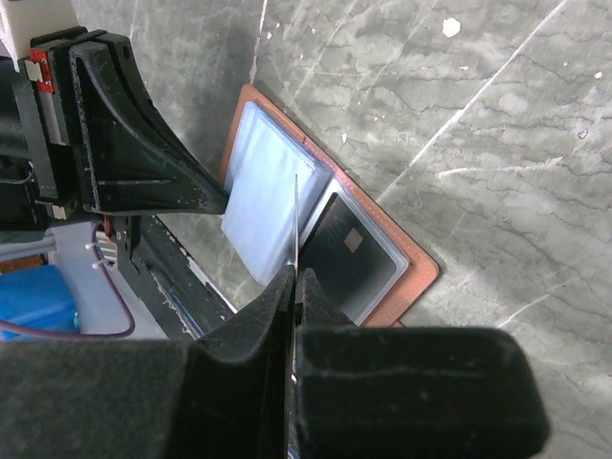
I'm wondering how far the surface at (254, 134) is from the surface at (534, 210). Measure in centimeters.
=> 15.3 cm
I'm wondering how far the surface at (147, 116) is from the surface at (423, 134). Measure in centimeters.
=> 16.7 cm
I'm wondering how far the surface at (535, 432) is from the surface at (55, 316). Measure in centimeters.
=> 81.8 cm
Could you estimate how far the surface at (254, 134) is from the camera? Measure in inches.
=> 8.8 in
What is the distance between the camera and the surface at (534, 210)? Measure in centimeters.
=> 13.9 cm
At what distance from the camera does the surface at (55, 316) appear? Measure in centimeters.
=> 67.2 cm
